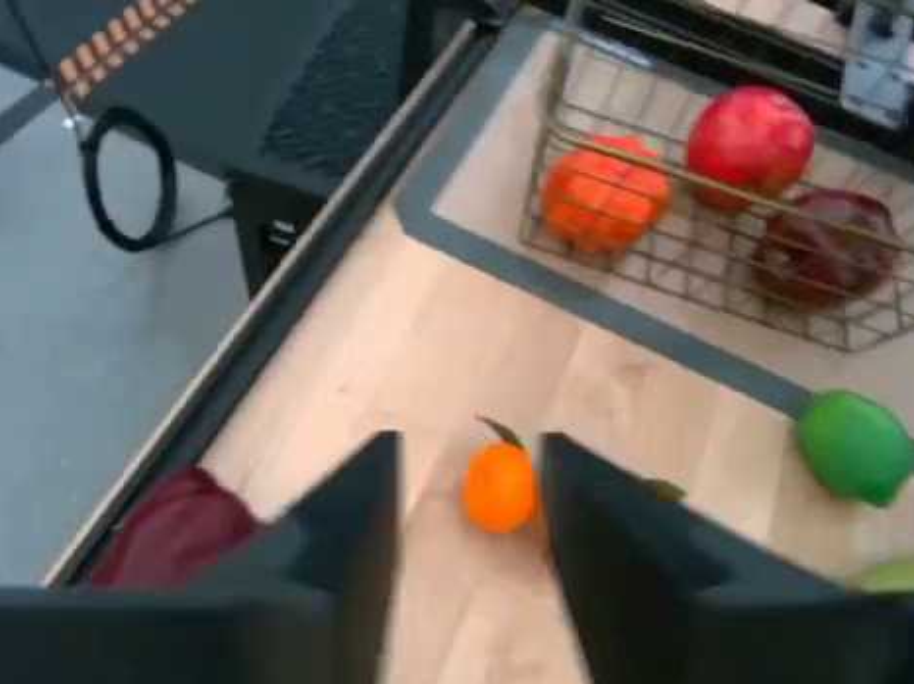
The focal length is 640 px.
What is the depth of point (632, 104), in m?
0.52
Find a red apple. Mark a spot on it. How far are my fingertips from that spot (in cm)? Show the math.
Where the fingertips would meet: at (470, 469), depth ≈ 11.0 cm
Red apple: at (752, 138), depth ≈ 42.2 cm
Forward = object depth - fingertip depth = 42.2 - 11.0 = 31.2 cm
Right of the fingertips ≈ 21.8 cm
Down from the fingertips ≈ -16.7 cm
Straight-line distance = √(forward² + right² + down²) = √(31.2² + 21.8² + (-16.7)²) = 41.6 cm
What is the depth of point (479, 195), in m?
0.45
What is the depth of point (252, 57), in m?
1.71
